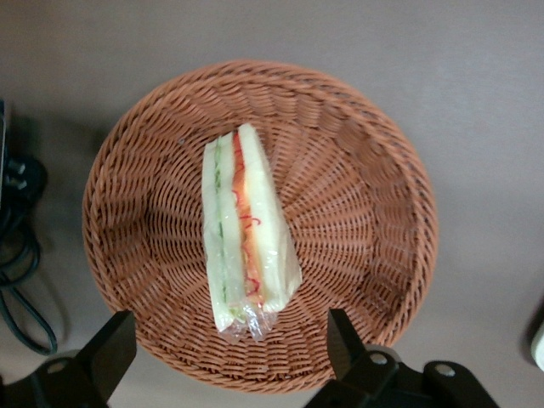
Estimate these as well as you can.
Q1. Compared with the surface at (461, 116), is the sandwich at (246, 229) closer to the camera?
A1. Yes.

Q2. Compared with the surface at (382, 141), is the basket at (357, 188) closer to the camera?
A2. No.

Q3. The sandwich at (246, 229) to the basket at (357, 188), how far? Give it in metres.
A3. 0.118m.

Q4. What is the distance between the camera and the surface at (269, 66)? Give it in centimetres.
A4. 22.9cm.

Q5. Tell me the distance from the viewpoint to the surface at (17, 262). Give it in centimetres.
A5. 33.1cm.

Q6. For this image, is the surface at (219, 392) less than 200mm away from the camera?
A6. No.

